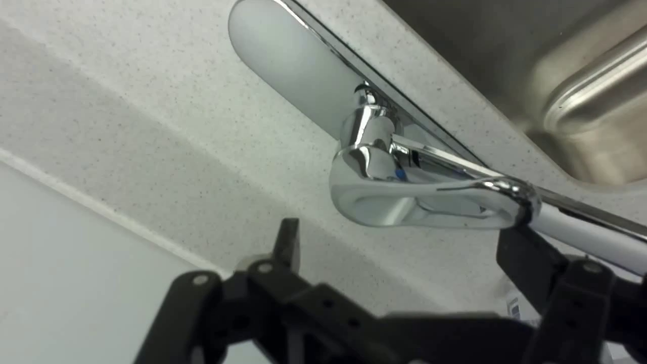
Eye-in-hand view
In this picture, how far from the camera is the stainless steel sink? 37.6 cm
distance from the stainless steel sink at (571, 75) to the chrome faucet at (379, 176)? 28.8 cm
